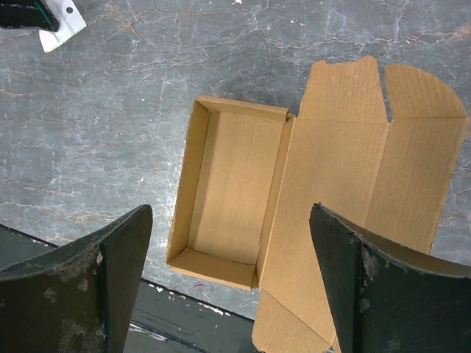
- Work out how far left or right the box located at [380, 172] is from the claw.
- 0.105 m to the right
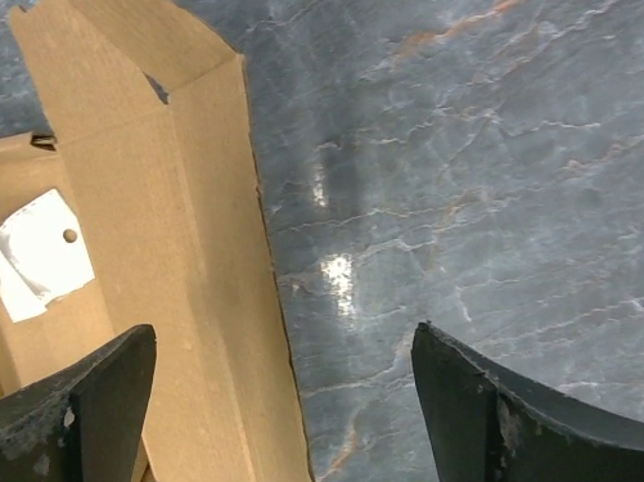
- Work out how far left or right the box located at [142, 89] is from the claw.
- 0.042 m to the left
